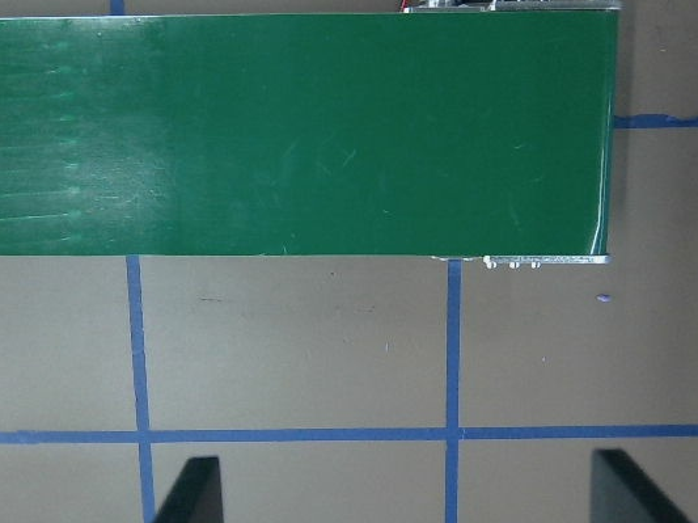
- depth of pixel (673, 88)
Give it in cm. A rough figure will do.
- About 43 cm
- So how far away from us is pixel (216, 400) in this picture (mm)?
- About 485 mm
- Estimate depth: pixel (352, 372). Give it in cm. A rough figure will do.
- About 48 cm
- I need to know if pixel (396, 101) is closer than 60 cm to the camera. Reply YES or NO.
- YES
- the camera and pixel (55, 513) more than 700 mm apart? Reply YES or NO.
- NO
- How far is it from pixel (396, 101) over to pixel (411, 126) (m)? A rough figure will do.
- About 0.02 m
